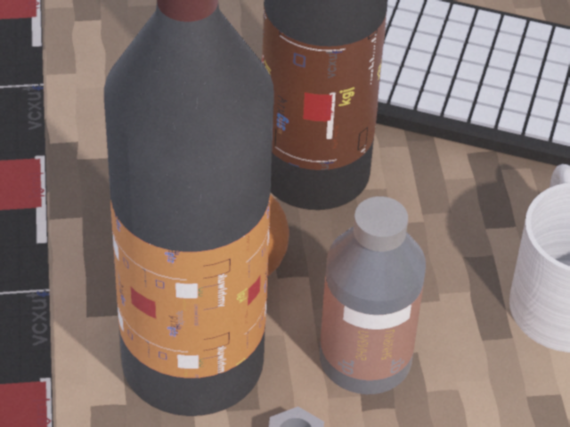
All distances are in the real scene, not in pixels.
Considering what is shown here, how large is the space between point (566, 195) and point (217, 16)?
0.319 metres

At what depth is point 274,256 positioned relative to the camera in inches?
42.49

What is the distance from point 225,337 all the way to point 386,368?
0.358 ft

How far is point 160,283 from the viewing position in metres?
0.950

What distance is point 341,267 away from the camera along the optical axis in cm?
99.2

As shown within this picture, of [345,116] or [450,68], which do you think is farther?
[450,68]

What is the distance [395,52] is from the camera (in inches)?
48.48

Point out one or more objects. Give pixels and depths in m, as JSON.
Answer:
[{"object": "bottle", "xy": [371, 300], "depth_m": 0.988}]

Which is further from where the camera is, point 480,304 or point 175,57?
point 480,304

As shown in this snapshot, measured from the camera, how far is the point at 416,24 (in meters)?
1.255

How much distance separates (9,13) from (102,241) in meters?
1.353

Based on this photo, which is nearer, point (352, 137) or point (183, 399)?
point (183, 399)

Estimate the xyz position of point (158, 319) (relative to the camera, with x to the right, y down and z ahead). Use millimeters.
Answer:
(-71, 60, 976)

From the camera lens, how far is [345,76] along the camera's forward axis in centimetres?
106.2

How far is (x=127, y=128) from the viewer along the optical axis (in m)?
0.874

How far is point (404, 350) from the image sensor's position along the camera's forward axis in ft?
3.407

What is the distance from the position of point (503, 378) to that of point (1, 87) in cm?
138.7

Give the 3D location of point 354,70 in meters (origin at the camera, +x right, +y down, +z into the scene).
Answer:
(0.042, -0.088, 1.062)
